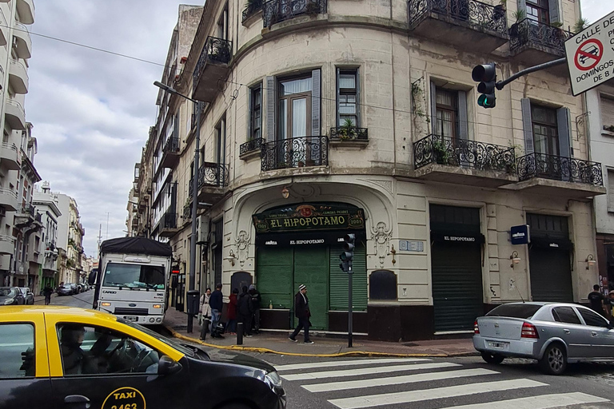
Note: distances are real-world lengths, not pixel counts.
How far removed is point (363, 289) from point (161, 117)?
3263 centimetres

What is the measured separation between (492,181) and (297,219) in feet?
21.5

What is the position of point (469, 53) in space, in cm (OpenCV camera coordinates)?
(572, -533, 1730)

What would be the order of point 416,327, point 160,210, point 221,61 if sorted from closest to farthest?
point 416,327 → point 221,61 → point 160,210

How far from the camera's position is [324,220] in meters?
16.3

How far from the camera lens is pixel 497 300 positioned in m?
16.5

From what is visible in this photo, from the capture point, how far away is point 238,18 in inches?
737

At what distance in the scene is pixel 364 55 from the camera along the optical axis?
52.2 feet

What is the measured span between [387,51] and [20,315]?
558 inches

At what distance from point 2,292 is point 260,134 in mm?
19565

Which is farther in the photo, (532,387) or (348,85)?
(348,85)

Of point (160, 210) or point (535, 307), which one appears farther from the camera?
point (160, 210)

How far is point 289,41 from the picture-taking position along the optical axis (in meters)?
16.4

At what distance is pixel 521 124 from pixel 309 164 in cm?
828

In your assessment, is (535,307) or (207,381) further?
(535,307)

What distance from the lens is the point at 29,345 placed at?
13.4 ft

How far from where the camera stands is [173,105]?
34.2 meters

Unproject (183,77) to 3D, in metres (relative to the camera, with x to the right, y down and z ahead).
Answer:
(-7.27, -7.46, 28.94)

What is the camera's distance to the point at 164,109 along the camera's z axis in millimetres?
40656

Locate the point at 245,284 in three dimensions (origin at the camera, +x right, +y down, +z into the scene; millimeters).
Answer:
(-2056, 2666, 16312)

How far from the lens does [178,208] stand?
31.0 metres

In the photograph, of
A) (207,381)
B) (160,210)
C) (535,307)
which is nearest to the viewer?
(207,381)

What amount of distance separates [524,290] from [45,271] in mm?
73415
